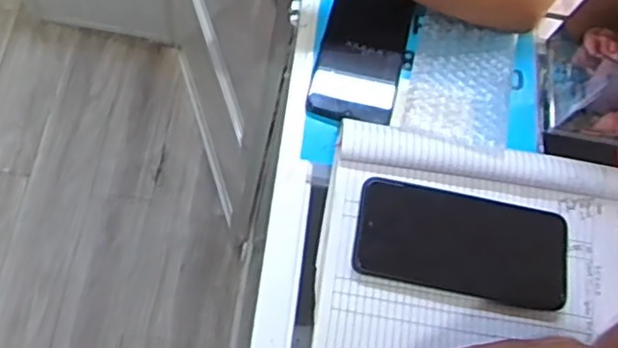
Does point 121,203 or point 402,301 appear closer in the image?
point 402,301

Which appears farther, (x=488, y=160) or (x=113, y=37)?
(x=113, y=37)

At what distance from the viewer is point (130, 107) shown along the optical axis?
161.8 centimetres

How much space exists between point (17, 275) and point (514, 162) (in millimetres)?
1215

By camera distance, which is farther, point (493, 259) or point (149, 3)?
point (149, 3)

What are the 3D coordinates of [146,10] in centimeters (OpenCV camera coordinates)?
(-41.2, -41.5, 158.7)

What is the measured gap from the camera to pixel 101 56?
65.51 inches

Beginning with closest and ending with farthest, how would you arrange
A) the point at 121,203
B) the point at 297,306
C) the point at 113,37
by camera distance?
the point at 297,306 < the point at 121,203 < the point at 113,37

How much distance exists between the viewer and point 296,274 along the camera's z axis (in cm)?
49.7

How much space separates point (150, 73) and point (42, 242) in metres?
0.511

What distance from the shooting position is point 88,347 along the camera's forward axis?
4.455 ft

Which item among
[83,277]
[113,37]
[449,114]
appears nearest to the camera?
[449,114]

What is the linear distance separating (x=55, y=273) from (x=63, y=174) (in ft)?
0.882

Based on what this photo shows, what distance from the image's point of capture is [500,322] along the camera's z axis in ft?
1.602

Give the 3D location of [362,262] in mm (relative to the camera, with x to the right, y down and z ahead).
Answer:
(41, 68, 488)

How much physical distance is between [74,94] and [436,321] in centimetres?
136.2

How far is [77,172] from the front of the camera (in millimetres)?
1555

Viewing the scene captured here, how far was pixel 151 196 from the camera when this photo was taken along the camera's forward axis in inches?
61.26

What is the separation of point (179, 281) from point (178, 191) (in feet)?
0.718

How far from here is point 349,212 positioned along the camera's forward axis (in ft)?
1.657

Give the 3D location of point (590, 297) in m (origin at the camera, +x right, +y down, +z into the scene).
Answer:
(0.224, 0.098, 0.508)

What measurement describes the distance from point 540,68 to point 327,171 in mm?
240

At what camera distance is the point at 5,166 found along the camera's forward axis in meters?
1.521
